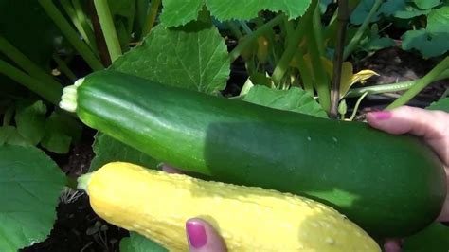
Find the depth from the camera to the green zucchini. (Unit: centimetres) 71.4
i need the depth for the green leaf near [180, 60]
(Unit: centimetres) 84.8
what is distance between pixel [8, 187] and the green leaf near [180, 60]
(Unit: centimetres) 17.3
